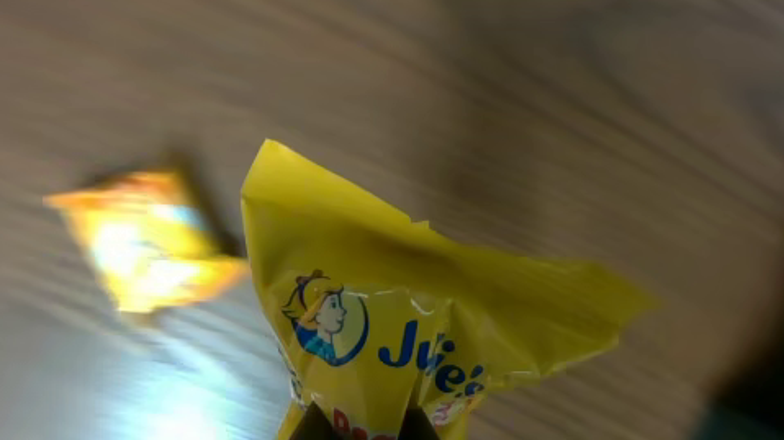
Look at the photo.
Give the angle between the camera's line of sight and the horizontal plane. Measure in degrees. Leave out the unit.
85
